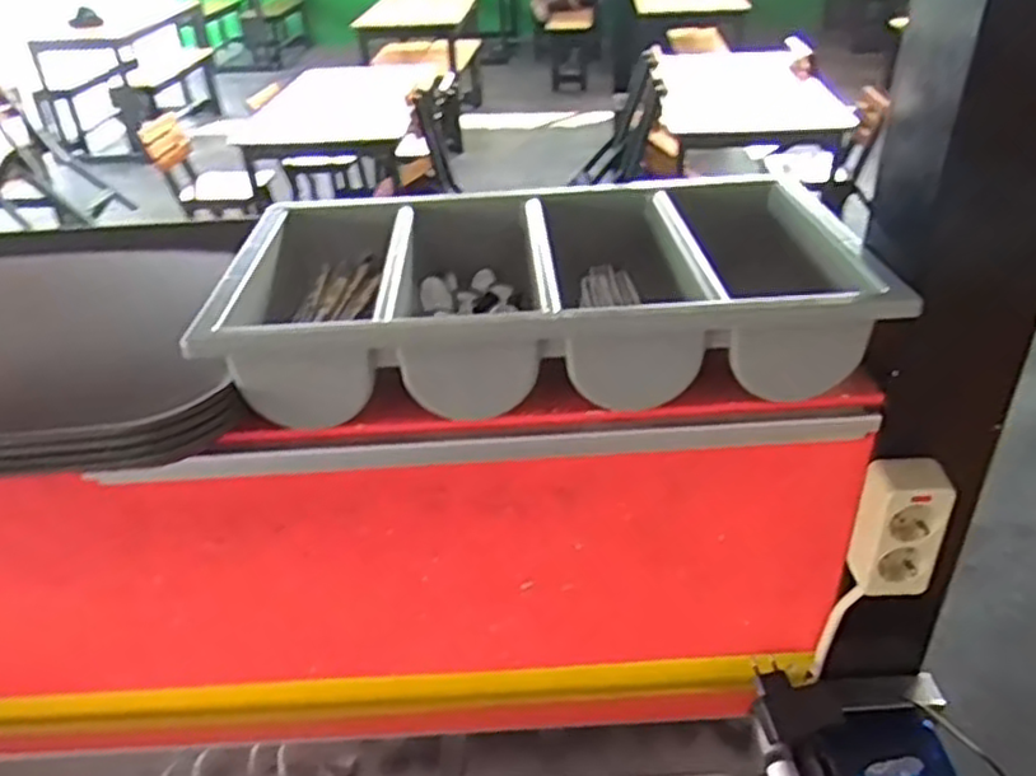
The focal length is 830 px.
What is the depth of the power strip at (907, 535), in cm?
65.9
